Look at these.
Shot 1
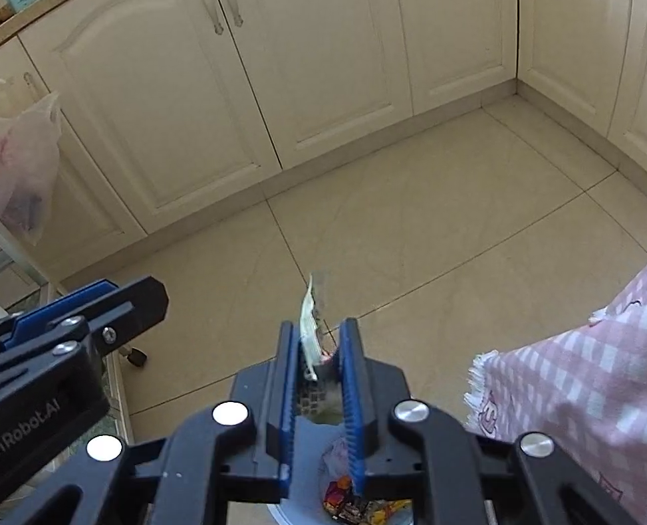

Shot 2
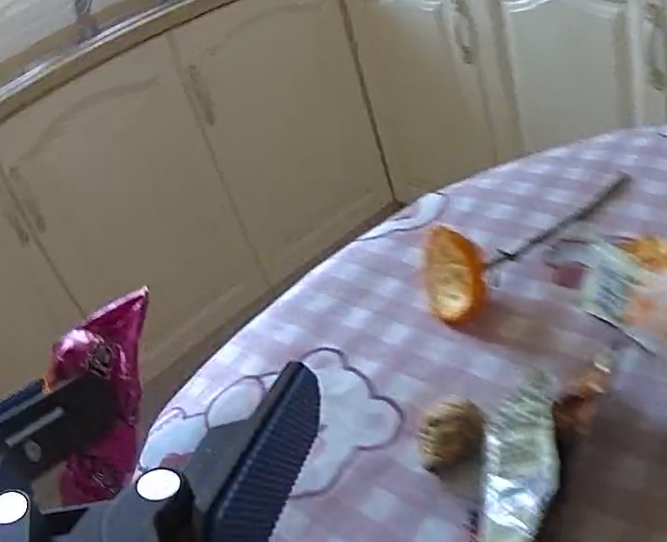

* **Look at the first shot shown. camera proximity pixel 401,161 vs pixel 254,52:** Pixel 254,52.
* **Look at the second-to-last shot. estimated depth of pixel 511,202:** 38.6 in.
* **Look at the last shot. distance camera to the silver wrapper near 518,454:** 6.2 in.
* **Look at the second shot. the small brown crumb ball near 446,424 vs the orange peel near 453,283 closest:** The small brown crumb ball.
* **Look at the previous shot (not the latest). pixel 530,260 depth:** 34.4 in.
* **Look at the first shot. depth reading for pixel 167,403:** 33.6 in.
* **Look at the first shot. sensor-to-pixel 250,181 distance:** 43.1 in.
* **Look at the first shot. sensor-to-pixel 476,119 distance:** 46.8 in.
